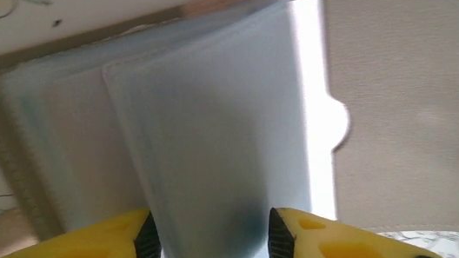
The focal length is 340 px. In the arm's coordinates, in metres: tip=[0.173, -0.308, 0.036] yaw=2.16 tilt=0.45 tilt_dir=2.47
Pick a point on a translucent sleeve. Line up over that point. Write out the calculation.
Translucent sleeve: at (215, 125)
Where the gripper would land: (211, 217)
Error right in the picture ≈ 0.003 m
Error up in the picture ≈ 0.027 m
Picture right, in the arm's axes = (cos(yaw), sin(yaw)) = (cos(2.16), sin(2.16)) = (-0.556, 0.831)
Picture up, in the arm's axes = (-sin(yaw), cos(yaw)) = (-0.831, -0.556)
Move = error right · picture right + error up · picture up = 0.003 · (-0.556, 0.831) + 0.027 · (-0.831, -0.556) = (-0.024, -0.013) m
New position = tip + move = (0.173, -0.308) + (-0.024, -0.013) = (0.149, -0.321) m
Length of the move = √((-0.024)² + (-0.013)²) = 0.027 m
Lined up before the move (within 0.02 m)? 0.027 ≥ 0.02, so no
